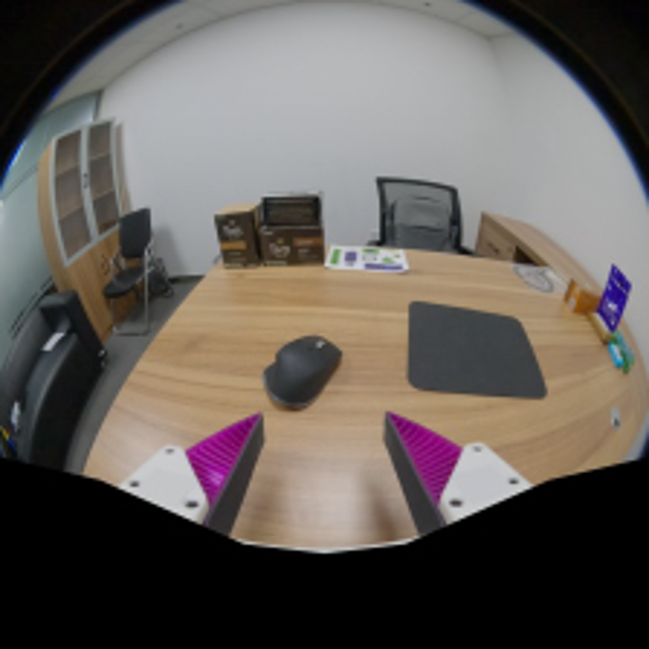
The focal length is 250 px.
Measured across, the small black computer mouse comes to 3 inches.
